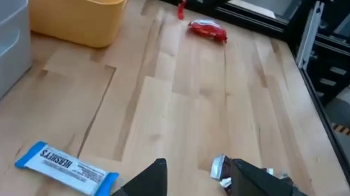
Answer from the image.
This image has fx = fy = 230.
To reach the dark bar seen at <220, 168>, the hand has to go right.
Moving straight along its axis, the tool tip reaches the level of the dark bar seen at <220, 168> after 15 cm.
